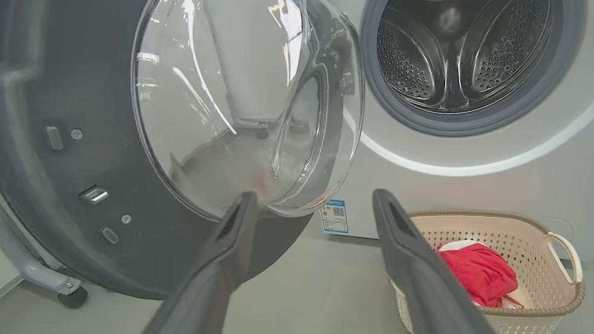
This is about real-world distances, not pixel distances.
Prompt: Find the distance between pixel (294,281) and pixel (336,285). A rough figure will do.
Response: about 0.08 metres

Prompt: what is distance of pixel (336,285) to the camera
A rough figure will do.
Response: about 0.55 metres

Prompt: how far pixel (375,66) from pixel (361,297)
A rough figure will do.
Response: about 0.41 metres

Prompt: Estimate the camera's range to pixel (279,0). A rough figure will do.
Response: about 0.27 metres

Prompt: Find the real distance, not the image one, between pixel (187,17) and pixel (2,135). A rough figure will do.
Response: about 0.14 metres

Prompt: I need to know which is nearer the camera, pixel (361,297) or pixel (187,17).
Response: pixel (187,17)

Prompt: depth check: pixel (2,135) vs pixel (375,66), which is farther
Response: pixel (375,66)

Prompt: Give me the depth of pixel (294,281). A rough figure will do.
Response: about 0.55 metres

